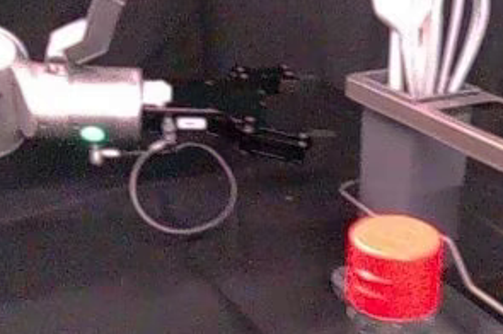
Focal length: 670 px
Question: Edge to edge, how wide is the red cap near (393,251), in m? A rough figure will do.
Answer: Roughly 0.03 meters.

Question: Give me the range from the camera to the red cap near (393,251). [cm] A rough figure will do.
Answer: Roughly 21 centimeters.

